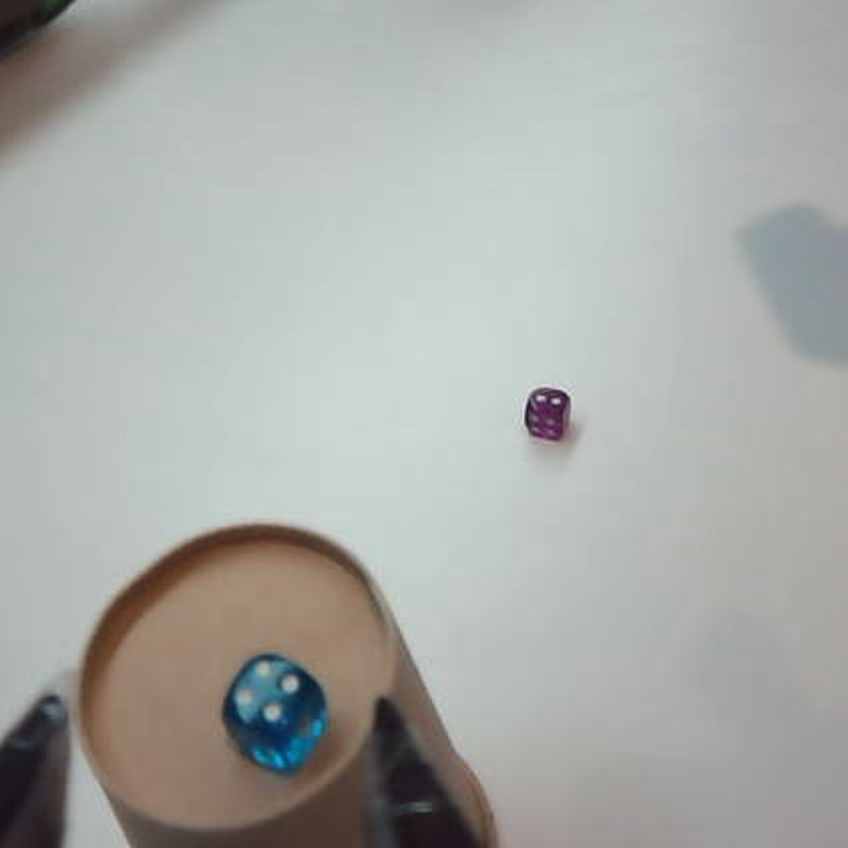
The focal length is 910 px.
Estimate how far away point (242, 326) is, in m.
0.362
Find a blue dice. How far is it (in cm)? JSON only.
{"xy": [276, 706], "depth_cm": 13.3}
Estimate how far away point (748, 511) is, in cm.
25.9
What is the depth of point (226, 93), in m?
0.524
